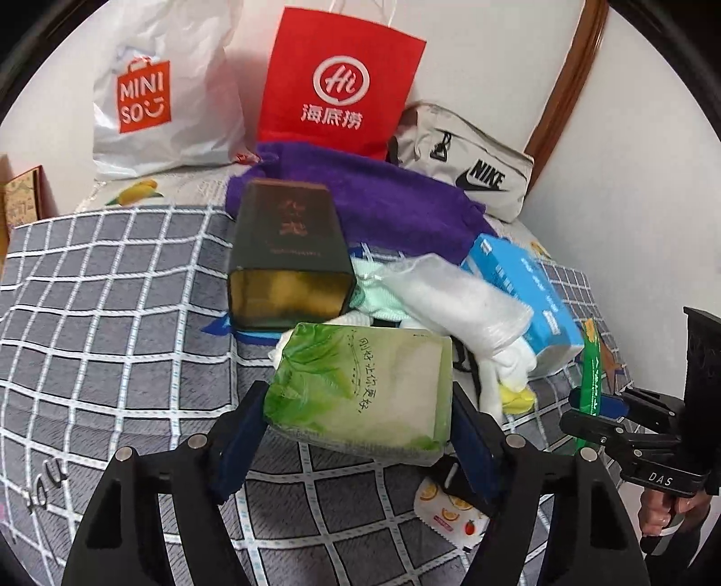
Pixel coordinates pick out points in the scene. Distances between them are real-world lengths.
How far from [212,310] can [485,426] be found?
18.9 centimetres

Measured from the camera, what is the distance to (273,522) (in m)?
0.108

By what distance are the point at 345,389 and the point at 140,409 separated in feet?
0.438

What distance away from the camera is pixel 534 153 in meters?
0.585

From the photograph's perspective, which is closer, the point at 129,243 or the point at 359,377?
the point at 359,377

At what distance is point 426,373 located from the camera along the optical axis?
102 mm

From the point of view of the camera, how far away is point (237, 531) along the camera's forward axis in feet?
0.322

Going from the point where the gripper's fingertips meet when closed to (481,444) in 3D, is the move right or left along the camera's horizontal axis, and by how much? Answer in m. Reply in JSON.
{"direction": "right", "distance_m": 0.040}

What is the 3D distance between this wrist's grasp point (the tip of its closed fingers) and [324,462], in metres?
0.057

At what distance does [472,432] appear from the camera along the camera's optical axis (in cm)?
8.1

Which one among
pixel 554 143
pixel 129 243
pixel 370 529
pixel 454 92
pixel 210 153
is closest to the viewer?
pixel 370 529

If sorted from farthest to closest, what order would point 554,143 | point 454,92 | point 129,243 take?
point 554,143
point 454,92
point 129,243

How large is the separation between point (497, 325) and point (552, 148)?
77.6 cm

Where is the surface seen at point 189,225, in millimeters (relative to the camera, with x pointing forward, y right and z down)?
(221, -159, -84)

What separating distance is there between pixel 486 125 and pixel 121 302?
31.37 inches

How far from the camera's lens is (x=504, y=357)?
0.542 ft

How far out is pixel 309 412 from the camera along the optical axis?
100 mm

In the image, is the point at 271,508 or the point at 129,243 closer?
the point at 271,508

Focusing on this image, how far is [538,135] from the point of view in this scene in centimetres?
54.6

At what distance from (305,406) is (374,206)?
1.003 ft

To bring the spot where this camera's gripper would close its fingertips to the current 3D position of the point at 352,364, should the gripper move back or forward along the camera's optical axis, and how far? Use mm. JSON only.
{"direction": "back", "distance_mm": 21}

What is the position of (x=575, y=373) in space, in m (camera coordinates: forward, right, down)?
(0.256, 0.271, 0.075)

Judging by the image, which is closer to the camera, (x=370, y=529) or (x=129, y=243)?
(x=370, y=529)

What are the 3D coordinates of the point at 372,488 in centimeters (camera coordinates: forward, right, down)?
(14.2, 1.0, 10.5)

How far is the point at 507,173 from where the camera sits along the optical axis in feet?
1.522

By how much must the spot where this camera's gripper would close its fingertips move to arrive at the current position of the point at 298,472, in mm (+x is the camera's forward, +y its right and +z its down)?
(6, -33, 56)

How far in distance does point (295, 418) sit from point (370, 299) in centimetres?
11.9
